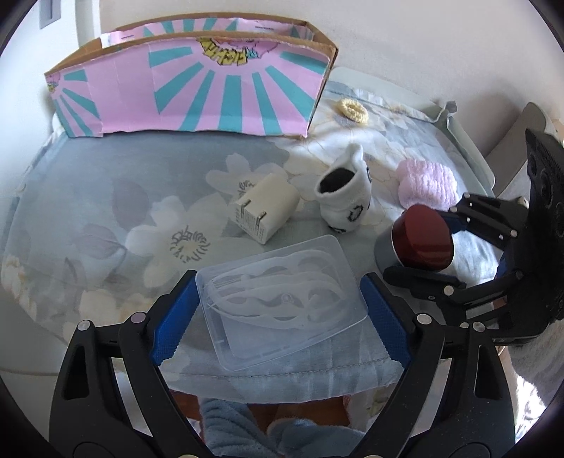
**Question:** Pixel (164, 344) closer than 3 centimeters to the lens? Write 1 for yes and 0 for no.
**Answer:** 0

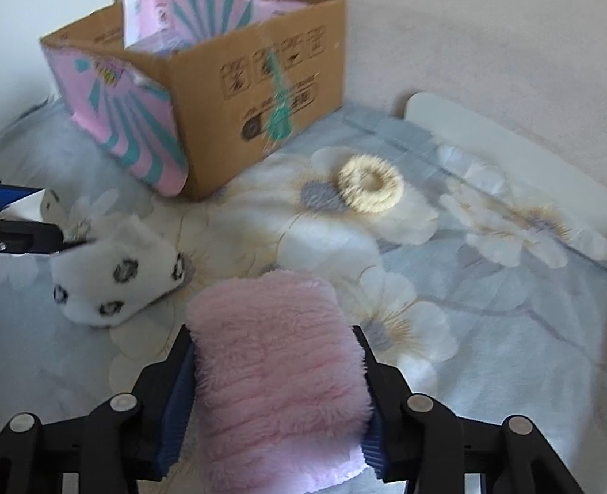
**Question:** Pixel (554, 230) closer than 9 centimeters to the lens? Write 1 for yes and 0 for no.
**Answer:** 0

